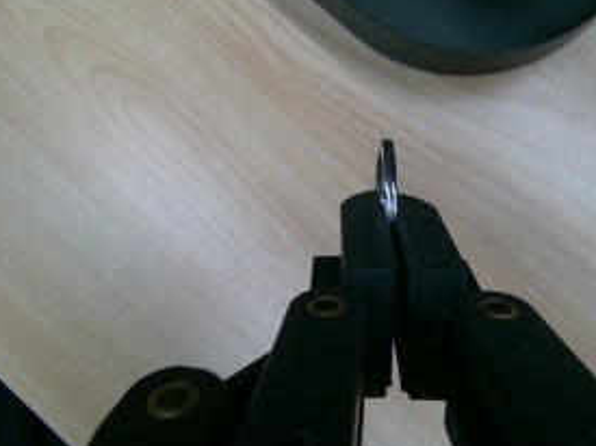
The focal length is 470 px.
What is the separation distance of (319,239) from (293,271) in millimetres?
19

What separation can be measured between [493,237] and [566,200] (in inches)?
1.40

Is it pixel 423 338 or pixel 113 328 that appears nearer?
pixel 423 338

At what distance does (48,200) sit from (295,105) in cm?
12.4

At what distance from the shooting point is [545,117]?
0.637 ft

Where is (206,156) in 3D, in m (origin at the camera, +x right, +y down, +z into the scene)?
(-0.041, -0.030, 0.219)

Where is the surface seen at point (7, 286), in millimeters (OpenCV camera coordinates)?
(-135, 30, 235)

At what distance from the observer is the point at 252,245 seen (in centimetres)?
21.6

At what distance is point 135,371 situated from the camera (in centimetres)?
22.5

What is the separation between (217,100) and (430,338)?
17.0 cm

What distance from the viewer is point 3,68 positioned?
0.236 metres

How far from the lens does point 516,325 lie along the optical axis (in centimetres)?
6.7

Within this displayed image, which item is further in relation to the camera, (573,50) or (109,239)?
(109,239)

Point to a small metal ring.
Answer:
(386, 176)

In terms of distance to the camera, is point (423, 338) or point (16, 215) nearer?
point (423, 338)

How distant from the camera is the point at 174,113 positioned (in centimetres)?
22.2

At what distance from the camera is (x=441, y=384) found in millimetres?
80

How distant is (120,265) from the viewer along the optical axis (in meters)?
0.226
